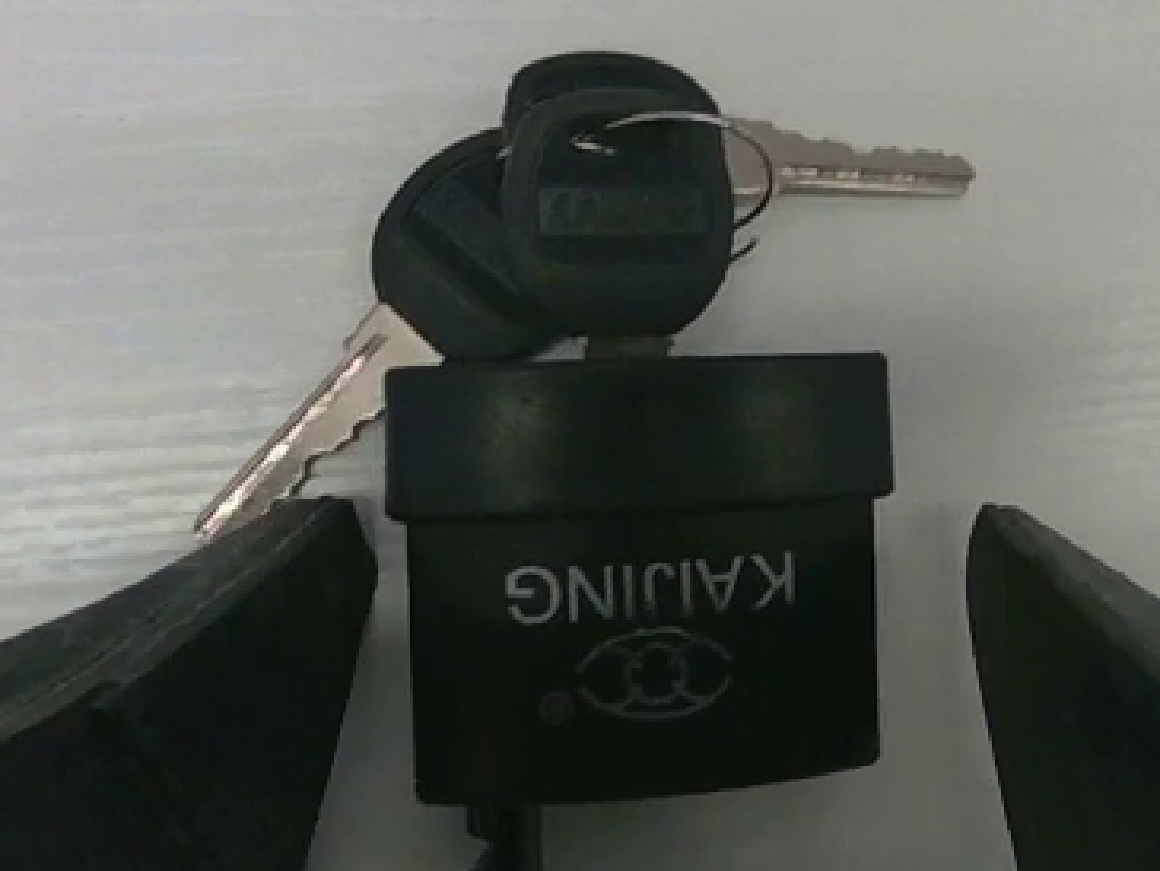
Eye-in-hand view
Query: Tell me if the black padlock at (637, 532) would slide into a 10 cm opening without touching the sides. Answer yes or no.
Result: yes
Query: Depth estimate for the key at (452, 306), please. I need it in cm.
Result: It's about 14.6 cm away.
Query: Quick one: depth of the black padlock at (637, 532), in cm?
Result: Roughly 13.1 cm.
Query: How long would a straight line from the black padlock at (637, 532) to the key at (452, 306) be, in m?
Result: Roughly 0.036 m.
